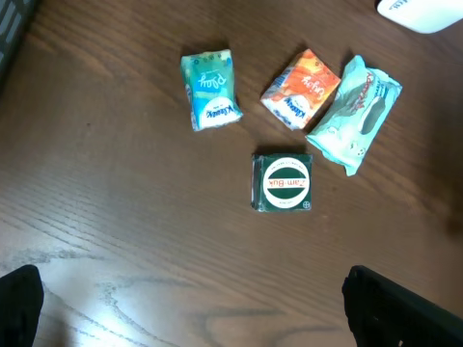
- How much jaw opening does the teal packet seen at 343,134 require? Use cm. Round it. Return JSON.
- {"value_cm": 6}
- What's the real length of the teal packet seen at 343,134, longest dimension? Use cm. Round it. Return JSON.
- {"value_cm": 11}
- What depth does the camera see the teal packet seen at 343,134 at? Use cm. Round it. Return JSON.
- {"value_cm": 34}
